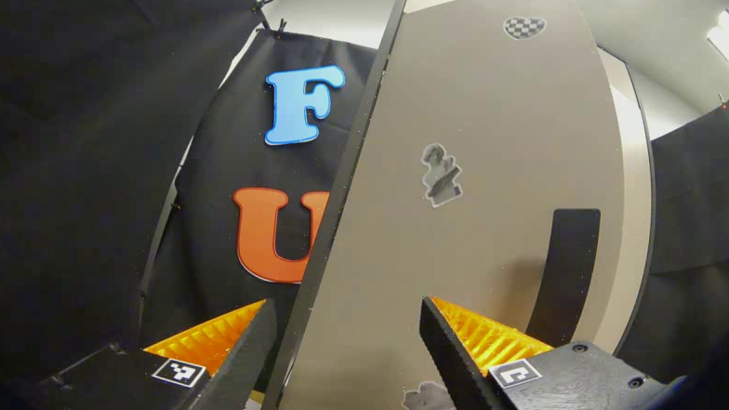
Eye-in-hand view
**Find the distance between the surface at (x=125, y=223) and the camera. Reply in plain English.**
The depth of the surface at (x=125, y=223) is 0.546m.

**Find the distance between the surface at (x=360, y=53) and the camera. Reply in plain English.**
The depth of the surface at (x=360, y=53) is 0.912m.

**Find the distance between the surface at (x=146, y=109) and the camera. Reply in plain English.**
The depth of the surface at (x=146, y=109) is 0.532m.

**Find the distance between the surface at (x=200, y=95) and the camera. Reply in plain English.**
The depth of the surface at (x=200, y=95) is 0.706m.

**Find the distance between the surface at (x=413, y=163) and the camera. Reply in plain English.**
The depth of the surface at (x=413, y=163) is 0.269m.

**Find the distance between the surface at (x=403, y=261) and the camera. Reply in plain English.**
The depth of the surface at (x=403, y=261) is 0.248m.

